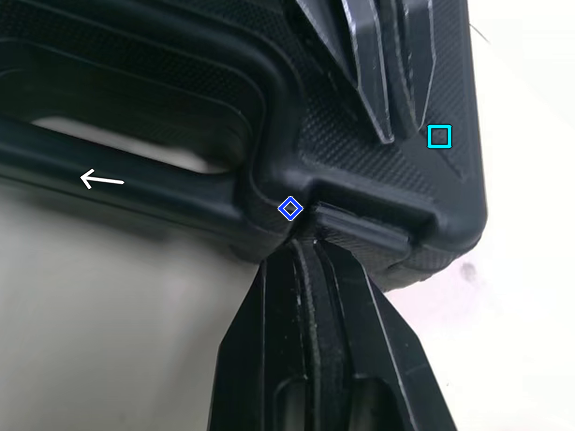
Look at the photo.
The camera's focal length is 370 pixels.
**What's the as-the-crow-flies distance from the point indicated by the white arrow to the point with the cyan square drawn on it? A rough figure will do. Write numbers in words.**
Ninety-five millimetres

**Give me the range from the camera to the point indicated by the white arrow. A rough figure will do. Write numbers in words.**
Ninety-one millimetres

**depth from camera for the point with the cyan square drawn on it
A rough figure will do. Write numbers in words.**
One hundred one millimetres

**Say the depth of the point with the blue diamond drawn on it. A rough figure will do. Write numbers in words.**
Eighty-eight millimetres

